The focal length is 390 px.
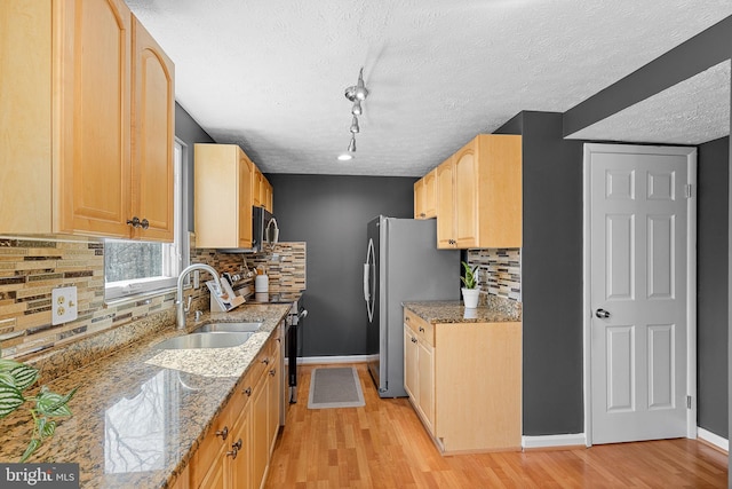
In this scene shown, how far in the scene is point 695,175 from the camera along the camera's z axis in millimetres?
2836

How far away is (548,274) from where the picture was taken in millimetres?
2699

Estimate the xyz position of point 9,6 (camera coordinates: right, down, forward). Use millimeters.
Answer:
(-863, -576, 955)

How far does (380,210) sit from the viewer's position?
15.9 ft

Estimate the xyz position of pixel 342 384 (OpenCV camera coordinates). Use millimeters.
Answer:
(-238, 1415, 3998)

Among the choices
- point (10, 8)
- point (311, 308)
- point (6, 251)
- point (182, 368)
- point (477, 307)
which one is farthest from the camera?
point (311, 308)

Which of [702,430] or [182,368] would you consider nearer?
[182,368]

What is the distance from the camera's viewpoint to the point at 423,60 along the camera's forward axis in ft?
6.35

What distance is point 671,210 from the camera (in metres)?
2.82

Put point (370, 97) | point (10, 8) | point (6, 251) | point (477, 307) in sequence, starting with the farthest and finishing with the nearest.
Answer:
point (477, 307), point (370, 97), point (6, 251), point (10, 8)

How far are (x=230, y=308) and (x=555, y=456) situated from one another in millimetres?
2459

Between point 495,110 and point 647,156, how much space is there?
3.81ft

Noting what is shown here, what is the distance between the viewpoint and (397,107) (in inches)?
102

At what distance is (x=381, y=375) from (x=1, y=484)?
3130 millimetres

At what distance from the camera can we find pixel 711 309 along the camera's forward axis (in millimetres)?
2781

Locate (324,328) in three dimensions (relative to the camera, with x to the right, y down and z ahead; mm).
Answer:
(-503, 1005, 4746)

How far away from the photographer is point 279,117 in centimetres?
278

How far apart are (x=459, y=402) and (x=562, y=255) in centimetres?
122

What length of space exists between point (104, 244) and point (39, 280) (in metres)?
0.42

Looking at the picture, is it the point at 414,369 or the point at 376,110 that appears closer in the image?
the point at 376,110

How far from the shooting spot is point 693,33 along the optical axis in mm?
1727

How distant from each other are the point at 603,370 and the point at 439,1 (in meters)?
2.59

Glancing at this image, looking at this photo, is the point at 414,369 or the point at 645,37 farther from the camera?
the point at 414,369
